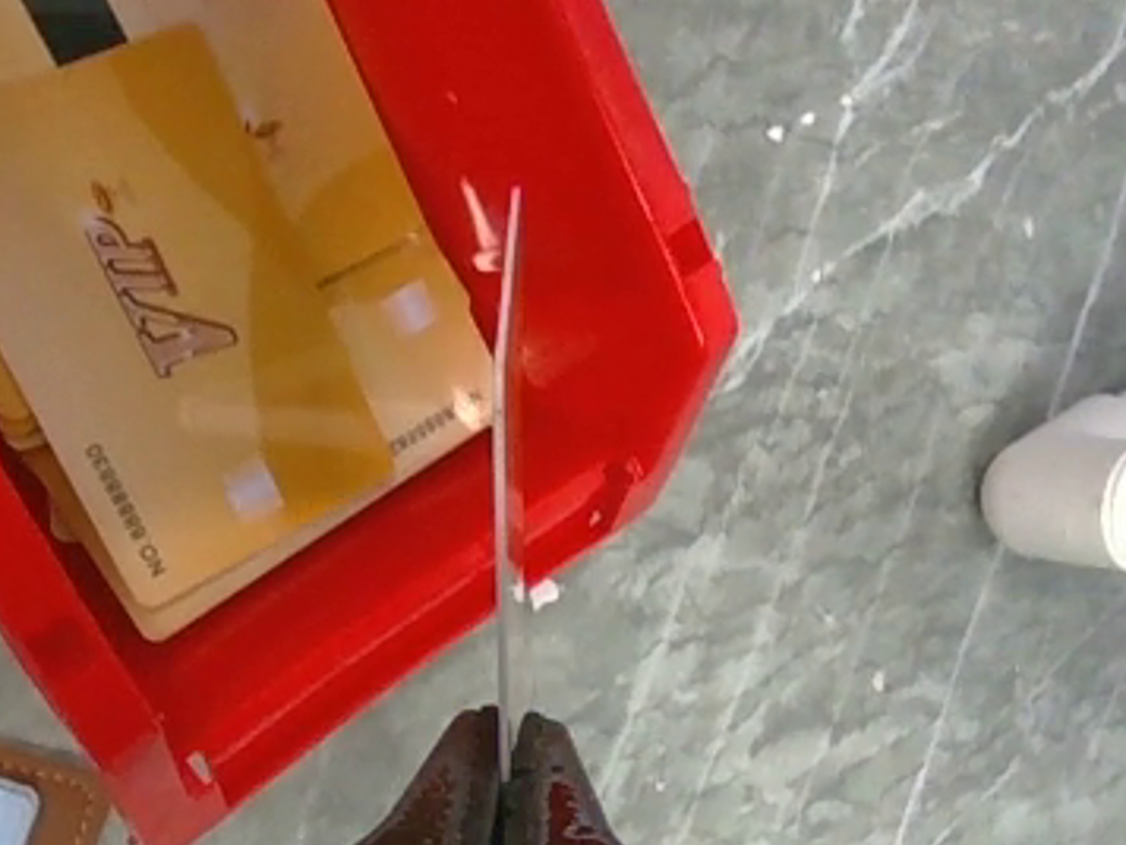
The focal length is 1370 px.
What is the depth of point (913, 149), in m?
0.345
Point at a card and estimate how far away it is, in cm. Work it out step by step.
Position in the image: (89, 181)
Edge pixels: (38, 77), (271, 543)
Size in pixels = sqrt((271 - 38)^2 + (543 - 77)^2) = 521 px
Real size ≈ 8.5 cm
Depth = focal length * real size / size in pixels = 1370 * 8.5 / 521 = 22.4 cm
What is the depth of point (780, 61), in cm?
31.8
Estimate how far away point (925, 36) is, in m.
0.342
